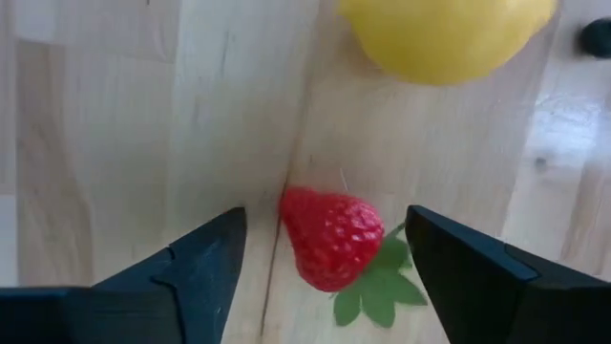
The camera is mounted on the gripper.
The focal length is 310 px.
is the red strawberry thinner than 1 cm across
no
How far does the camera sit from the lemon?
around 7.5 cm
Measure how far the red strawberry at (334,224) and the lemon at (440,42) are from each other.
around 5.5 cm
